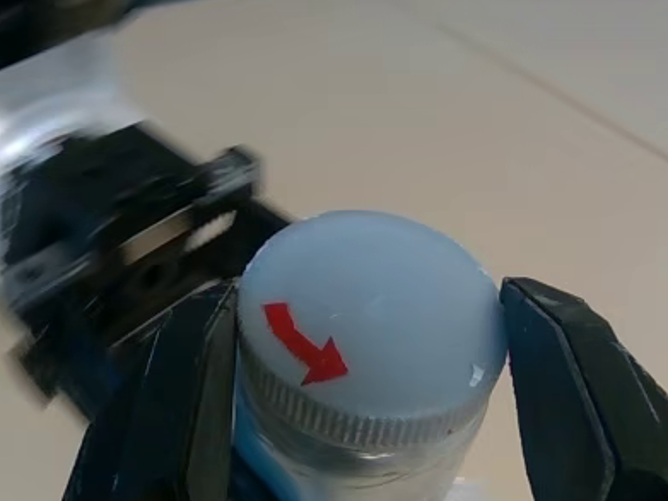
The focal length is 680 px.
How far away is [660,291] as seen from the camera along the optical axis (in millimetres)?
429

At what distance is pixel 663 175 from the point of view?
20.94 inches

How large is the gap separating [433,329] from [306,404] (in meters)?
0.027

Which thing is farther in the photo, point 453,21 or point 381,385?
point 453,21

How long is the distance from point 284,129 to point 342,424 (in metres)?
0.478

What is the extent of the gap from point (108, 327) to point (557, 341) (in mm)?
127

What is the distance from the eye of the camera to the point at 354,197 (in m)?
0.498

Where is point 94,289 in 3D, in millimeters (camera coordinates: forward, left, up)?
(181, 65, -11)

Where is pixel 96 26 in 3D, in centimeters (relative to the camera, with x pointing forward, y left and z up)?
(18.8, 6.6, 6.3)

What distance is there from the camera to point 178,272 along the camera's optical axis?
20.8 cm

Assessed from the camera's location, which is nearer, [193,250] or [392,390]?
[392,390]

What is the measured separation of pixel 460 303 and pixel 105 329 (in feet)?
0.345

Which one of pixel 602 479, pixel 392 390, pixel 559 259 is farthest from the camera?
pixel 559 259

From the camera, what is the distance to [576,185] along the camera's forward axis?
0.518 m

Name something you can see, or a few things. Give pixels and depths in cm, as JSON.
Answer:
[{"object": "round grey cap", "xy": [368, 322], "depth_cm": 12.4}]

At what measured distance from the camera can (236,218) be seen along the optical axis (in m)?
0.216

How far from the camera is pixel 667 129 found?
0.590 m

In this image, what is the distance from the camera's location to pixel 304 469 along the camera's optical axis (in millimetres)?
129
